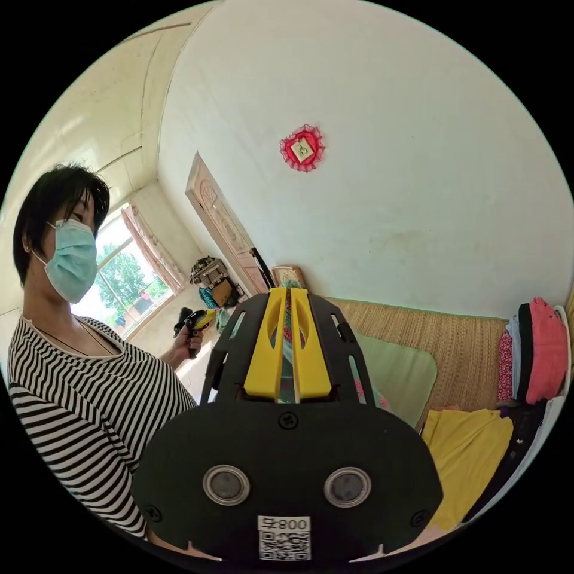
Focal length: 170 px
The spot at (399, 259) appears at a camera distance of 72 cm.
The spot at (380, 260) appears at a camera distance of 80 cm.
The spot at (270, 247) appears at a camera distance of 139 cm.
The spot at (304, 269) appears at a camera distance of 129 cm.
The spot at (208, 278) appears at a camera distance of 235 cm.
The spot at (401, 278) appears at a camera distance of 77 cm.
